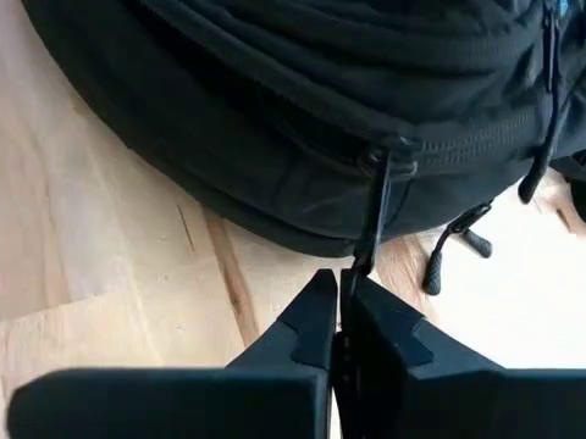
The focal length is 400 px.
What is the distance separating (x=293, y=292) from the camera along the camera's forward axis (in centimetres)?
20.7

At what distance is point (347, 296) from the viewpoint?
0.089m

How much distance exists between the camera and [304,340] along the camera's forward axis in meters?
0.066

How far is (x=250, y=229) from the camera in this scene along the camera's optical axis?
0.198m

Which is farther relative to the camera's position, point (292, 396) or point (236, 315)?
point (236, 315)

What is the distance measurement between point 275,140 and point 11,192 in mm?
117

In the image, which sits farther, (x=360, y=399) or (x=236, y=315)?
(x=236, y=315)

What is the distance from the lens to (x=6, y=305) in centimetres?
15.7

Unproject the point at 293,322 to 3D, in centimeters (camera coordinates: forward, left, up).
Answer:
(7.2, 0.0, -1.9)

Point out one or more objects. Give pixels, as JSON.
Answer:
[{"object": "zipper pull cord", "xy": [379, 220]}]

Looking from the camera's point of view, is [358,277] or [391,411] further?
[358,277]

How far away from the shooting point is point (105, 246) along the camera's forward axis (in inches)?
6.94

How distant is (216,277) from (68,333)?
2.55 inches

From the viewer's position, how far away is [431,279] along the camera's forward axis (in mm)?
242

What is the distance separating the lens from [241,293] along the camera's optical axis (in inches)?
7.65

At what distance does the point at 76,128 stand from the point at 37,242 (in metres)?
0.057

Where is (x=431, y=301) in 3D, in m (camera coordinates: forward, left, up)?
(0.239, -0.085, -0.051)

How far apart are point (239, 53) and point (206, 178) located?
2.43 inches
